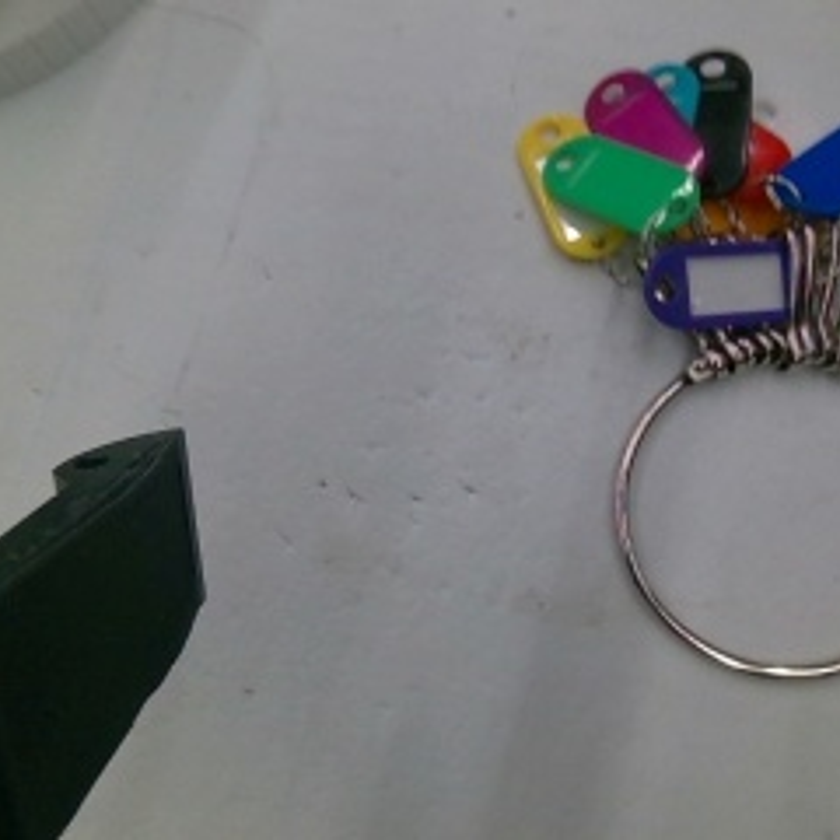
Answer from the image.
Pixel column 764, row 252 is 1.5 centimeters above the table.
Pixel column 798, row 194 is 1.9 centimeters above the table.
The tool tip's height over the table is 8.7 centimeters.
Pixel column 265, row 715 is 0.0 centimeters above the table.
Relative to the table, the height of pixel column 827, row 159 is 1.5 centimeters.
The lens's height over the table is 20.0 centimeters.
